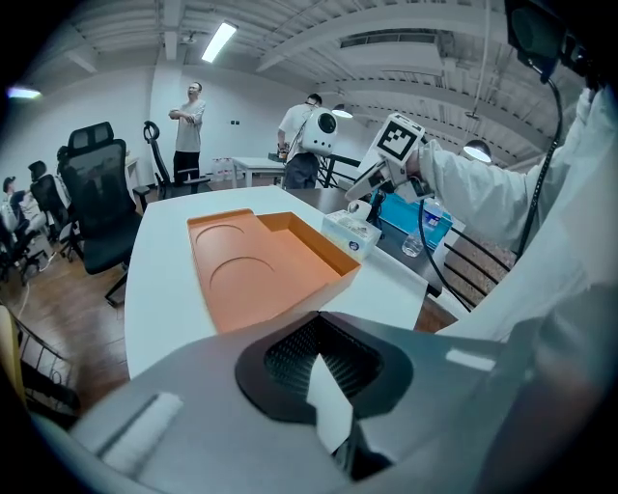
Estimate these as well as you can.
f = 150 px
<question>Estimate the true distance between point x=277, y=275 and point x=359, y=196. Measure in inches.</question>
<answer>roughly 8.8 inches</answer>
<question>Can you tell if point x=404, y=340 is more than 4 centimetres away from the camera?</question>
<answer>Yes.</answer>
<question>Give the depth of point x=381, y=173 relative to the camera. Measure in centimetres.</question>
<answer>The depth is 24.8 centimetres.</answer>
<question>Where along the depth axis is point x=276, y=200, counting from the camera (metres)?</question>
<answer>I'd estimate 0.581 metres.</answer>
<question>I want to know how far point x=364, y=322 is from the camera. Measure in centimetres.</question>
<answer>The depth is 8.5 centimetres.</answer>
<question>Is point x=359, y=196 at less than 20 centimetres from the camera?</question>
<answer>No.</answer>
